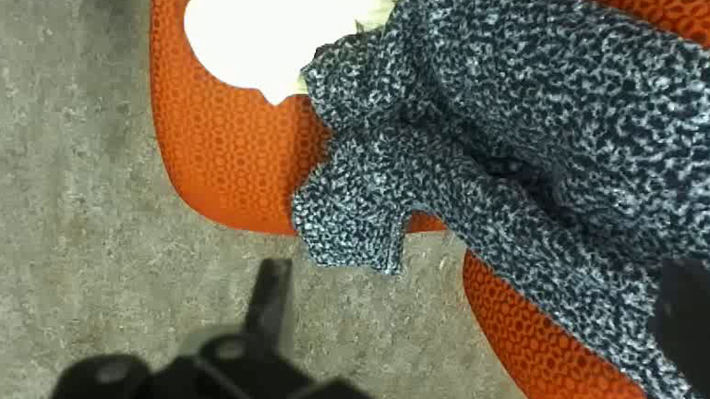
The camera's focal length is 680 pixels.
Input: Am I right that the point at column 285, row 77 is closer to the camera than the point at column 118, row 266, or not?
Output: yes
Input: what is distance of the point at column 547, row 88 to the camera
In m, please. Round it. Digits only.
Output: 0.6
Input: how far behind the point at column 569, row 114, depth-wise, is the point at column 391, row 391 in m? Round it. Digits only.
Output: 1.6
